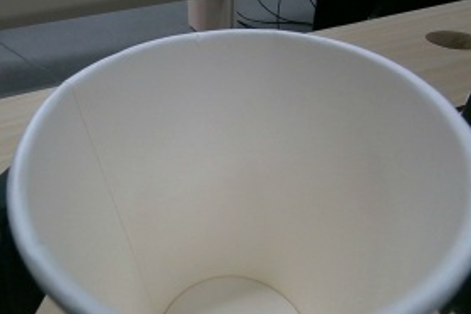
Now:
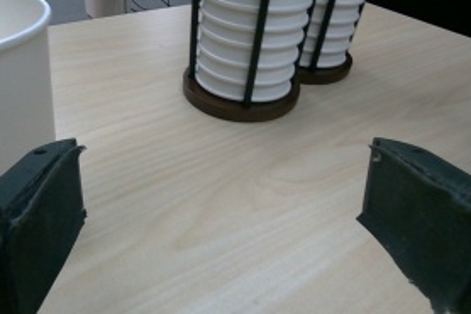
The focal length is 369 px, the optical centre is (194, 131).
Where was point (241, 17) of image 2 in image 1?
out of view
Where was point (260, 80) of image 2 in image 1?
out of view
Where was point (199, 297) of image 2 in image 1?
out of view
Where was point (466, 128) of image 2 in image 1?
out of view
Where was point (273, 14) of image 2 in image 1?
out of view
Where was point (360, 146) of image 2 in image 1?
out of view
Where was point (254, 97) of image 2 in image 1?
out of view
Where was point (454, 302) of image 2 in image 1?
on the gripper
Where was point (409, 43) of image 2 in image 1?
out of view
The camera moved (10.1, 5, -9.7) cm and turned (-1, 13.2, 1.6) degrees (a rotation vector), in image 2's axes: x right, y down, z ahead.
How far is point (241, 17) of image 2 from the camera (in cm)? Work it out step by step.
Same point in image 1: out of view, so can't triangulate
Depth: about 26.5 cm
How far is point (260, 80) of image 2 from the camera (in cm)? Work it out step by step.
Same point in image 1: out of view, so can't triangulate
Depth: about 29.2 cm
